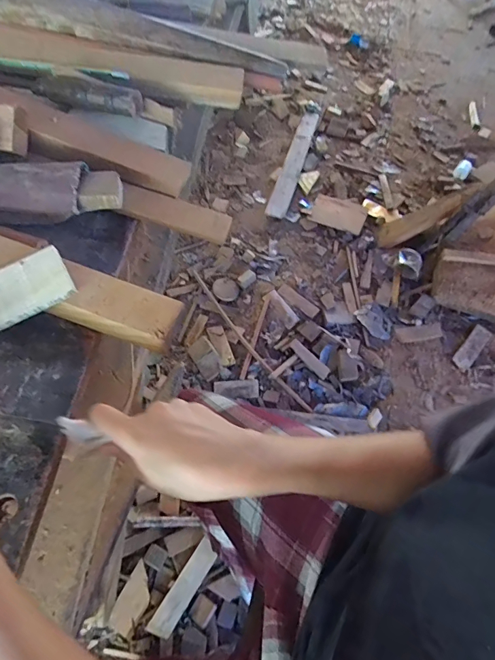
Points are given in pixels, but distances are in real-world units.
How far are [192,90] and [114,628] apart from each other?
1015 millimetres

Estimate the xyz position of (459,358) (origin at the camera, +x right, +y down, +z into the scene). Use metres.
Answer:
(0.640, 0.087, 1.204)

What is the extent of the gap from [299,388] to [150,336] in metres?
0.82

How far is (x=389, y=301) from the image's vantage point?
1.26m

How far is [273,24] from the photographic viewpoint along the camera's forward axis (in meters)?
2.31

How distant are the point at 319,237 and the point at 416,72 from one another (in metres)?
1.45

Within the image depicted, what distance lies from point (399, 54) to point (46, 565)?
2.75 m

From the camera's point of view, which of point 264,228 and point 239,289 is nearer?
point 239,289

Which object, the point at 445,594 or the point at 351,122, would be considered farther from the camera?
the point at 351,122

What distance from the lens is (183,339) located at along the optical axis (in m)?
1.22

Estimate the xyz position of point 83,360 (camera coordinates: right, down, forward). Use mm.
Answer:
(-156, 29, 378)

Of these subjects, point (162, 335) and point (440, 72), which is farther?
point (440, 72)

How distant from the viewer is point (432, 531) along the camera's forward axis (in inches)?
10.49

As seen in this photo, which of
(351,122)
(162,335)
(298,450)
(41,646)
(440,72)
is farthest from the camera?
(440,72)

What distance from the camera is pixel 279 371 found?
1.15 meters

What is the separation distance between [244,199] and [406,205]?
61.3 centimetres

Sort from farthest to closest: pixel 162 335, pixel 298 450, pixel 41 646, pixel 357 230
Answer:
pixel 357 230
pixel 162 335
pixel 298 450
pixel 41 646

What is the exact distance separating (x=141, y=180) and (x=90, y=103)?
115 millimetres

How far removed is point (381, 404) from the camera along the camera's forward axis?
112.8 cm

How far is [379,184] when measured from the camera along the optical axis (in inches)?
62.07

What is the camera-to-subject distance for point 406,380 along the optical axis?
3.814ft

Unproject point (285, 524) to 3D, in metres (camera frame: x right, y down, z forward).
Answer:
(0.043, 0.220, 0.452)

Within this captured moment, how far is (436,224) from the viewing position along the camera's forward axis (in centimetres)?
126.4
